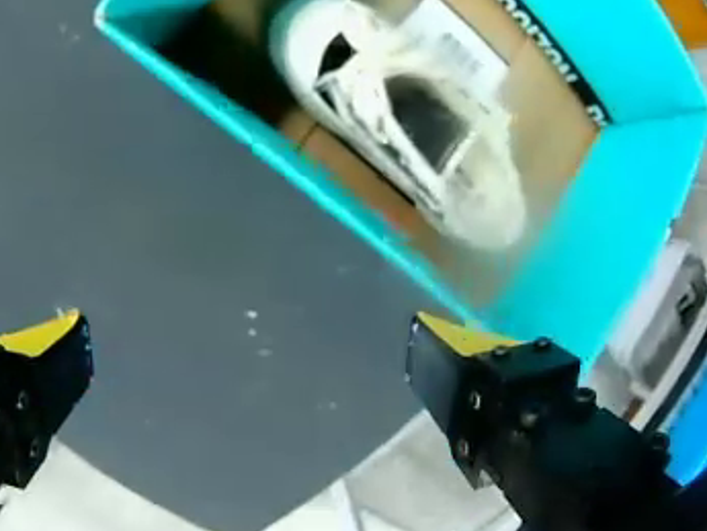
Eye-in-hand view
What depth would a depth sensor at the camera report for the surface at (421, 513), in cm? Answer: The camera is separated from the surface at (421, 513) by 155.7 cm.
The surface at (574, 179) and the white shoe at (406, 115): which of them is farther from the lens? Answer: From the camera's viewpoint, the farther of the surface at (574, 179) and the white shoe at (406, 115) is the surface at (574, 179).
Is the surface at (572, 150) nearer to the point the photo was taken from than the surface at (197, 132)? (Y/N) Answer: N
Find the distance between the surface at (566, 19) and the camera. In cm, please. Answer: The depth of the surface at (566, 19) is 31.3 cm.
